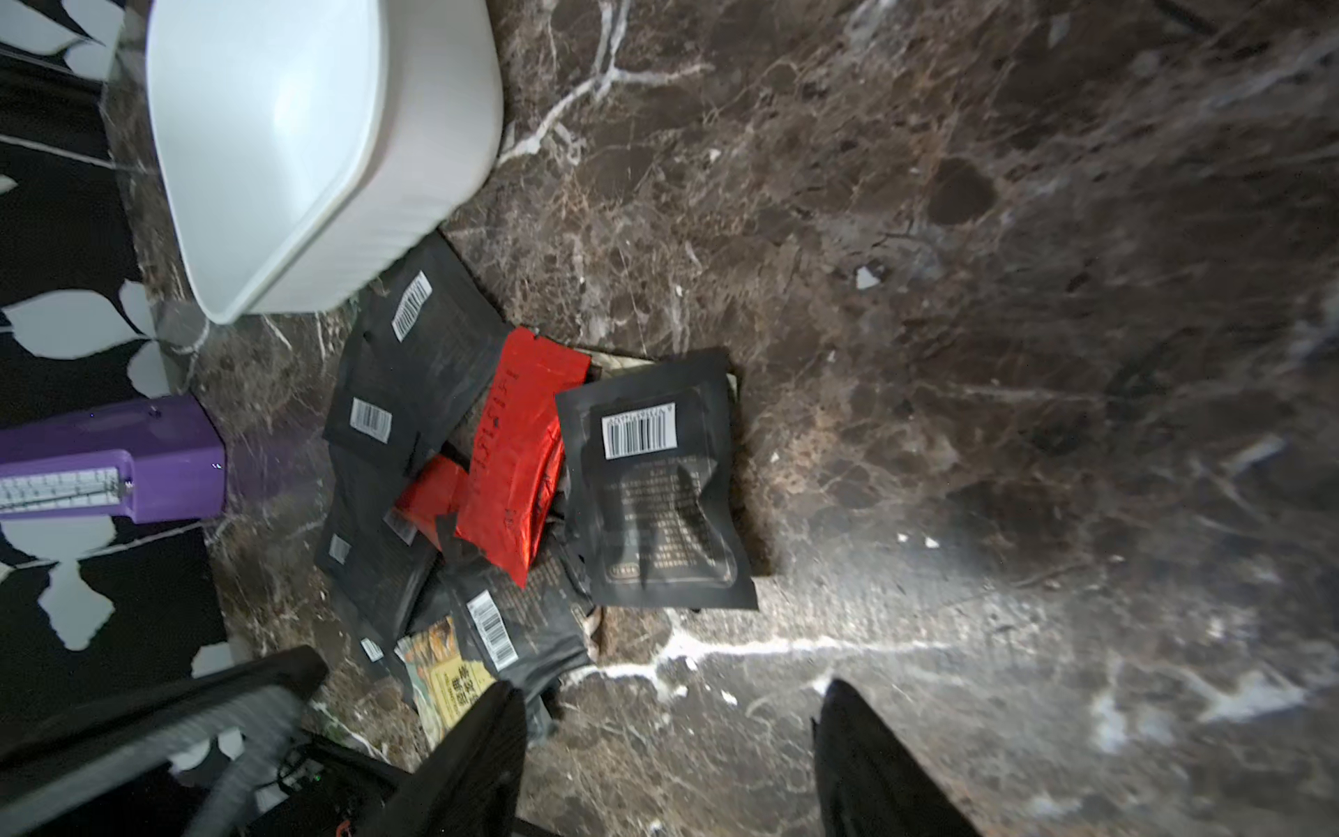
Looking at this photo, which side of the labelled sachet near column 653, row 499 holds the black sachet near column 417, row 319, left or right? Left
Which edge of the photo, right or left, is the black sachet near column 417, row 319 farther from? Right
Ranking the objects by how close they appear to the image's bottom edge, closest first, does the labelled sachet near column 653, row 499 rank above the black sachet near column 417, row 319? Yes
